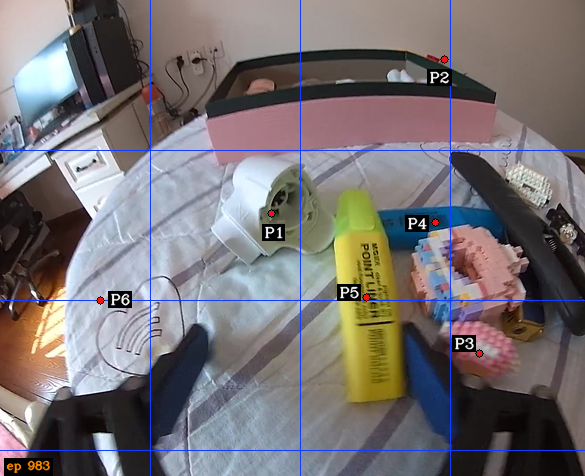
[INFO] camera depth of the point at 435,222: 137mm
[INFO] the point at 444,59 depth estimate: 1059mm
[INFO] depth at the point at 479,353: 79mm
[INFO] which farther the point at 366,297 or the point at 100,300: the point at 100,300
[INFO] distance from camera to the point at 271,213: 141mm
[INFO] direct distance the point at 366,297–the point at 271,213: 66mm
